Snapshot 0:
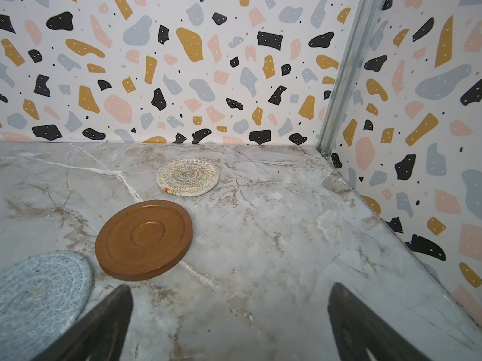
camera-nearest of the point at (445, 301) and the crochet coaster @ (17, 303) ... crochet coaster @ (17, 303)
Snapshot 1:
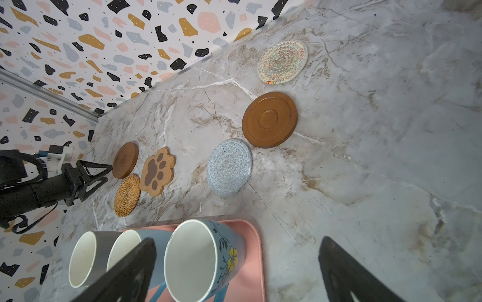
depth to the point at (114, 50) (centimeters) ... 52.7
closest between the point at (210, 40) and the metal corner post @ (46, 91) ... point at (210, 40)
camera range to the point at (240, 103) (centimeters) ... 38.5
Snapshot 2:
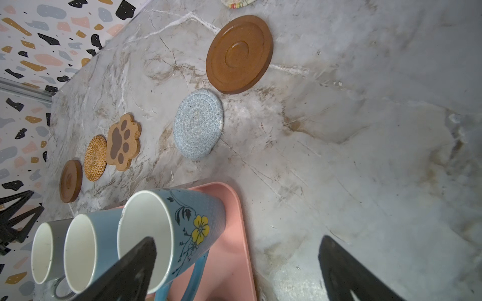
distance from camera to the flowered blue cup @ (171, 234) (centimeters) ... 13.7
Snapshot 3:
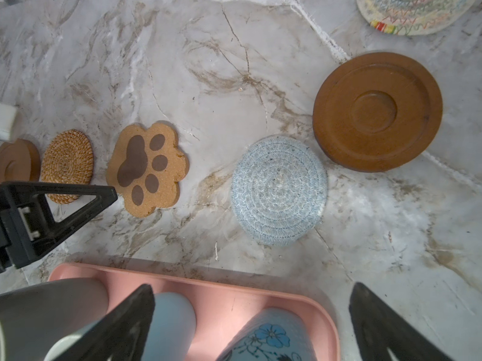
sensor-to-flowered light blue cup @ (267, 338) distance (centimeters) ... 13.4
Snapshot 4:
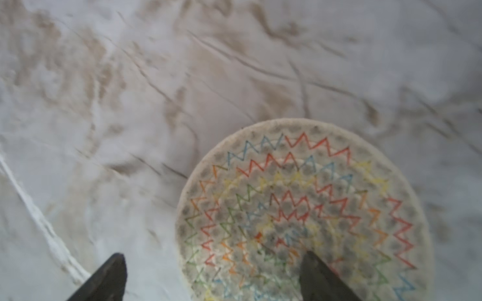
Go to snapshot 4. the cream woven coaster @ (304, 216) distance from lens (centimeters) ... 10.4
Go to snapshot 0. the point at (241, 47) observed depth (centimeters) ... 41.5
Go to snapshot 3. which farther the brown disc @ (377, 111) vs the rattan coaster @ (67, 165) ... rattan coaster
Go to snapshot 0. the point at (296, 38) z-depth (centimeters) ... 42.2
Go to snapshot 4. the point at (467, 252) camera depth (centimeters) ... 10.2
